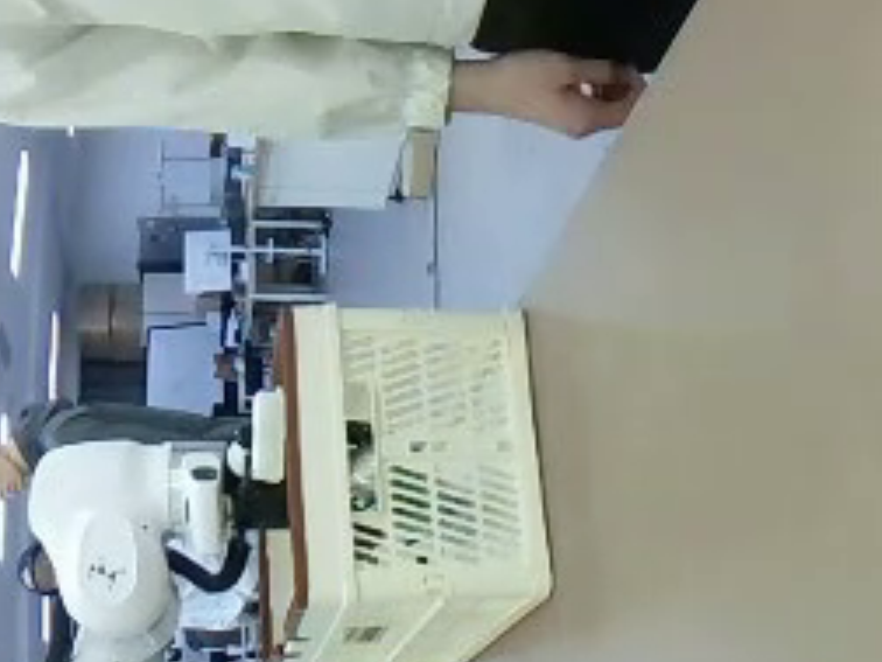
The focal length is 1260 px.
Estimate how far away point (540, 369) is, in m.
1.052
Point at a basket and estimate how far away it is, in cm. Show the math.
Location: (421, 516)
Opposite edges: (294, 491), (539, 494)
Span in the image = √((539 - 294)² + (494 - 491)²) = 245 px
Real span ≈ 20.0 cm
Distance from the camera = focal length × real span / span in the image = 1260 × 20.0 / 245 = 102.9 cm
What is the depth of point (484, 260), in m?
4.068
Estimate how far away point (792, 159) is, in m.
0.613
